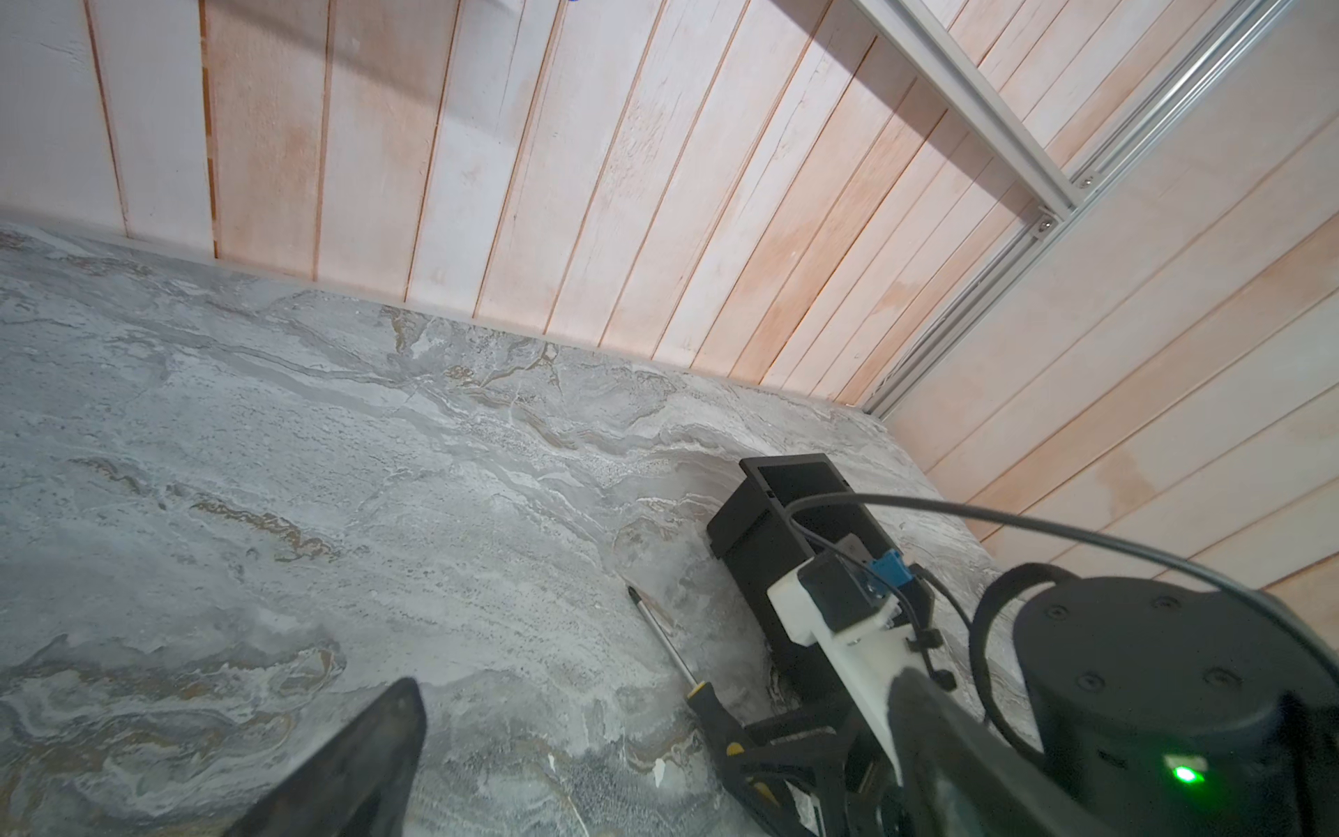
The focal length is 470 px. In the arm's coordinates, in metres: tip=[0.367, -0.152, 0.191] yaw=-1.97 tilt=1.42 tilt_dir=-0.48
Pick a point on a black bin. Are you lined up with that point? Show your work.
Black bin: at (760, 547)
Where the gripper would land if it went straight down: below the image
Error right in the image ≈ 0.153 m
Error up in the image ≈ 0.188 m
Image right, in the arm's axes = (cos(yaw), sin(yaw)) = (cos(-1.97), sin(-1.97)) = (-0.389, -0.921)
Image up, in the arm's axes = (-sin(yaw), cos(yaw)) = (0.921, -0.389)
Move = error right * image right + error up * image up = 0.153 * (-0.389, -0.921) + 0.188 * (0.921, -0.389) = (0.114, -0.214) m
New position = tip + move = (0.367, -0.152) + (0.114, -0.214) = (0.481, -0.366) m
Length of the move = sqrt(0.114^2 + (-0.214)^2) = 0.242 m
Lined up (within 0.02 m)? 0.242 >= 0.02, so no
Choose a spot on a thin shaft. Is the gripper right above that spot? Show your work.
Thin shaft: at (644, 608)
Where the gripper would land if it went straight down: below the image
Error right in the image ≈ 0.074 m
Error up in the image ≈ 0.140 m
Image right, in the arm's axes = (cos(yaw), sin(yaw)) = (cos(-1.97), sin(-1.97)) = (-0.389, -0.921)
Image up, in the arm's axes = (-sin(yaw), cos(yaw)) = (0.921, -0.389)
Move = error right * image right + error up * image up = 0.074 * (-0.389, -0.921) + 0.140 * (0.921, -0.389) = (0.100, -0.123) m
New position = tip + move = (0.367, -0.152) + (0.100, -0.123) = (0.467, -0.275) m
Length of the move = sqrt(0.100^2 + (-0.123)^2) = 0.159 m
Lined up (within 0.02 m)? 0.159 >= 0.02, so no
